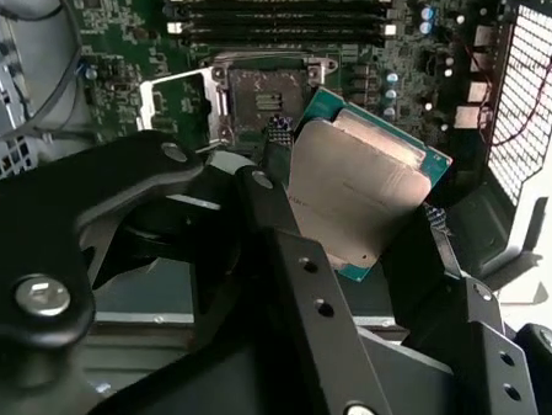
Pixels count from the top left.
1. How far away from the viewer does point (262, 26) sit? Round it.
Its depth is about 14in.
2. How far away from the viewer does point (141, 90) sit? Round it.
Its depth is about 13in.
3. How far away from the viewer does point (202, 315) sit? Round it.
Its depth is about 4in.
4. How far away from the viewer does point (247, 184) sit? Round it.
Its depth is about 4in.
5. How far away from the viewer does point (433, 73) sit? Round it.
Its depth is about 14in.
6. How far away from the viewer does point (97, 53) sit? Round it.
Its depth is about 15in.
